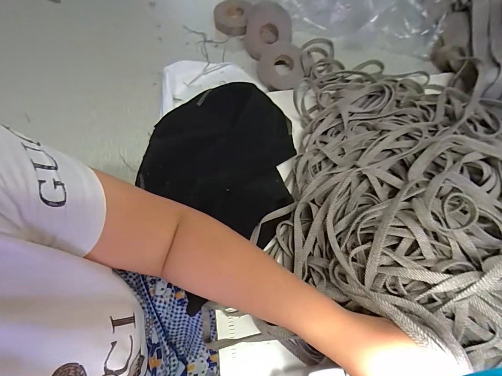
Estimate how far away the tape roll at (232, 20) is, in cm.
59.8
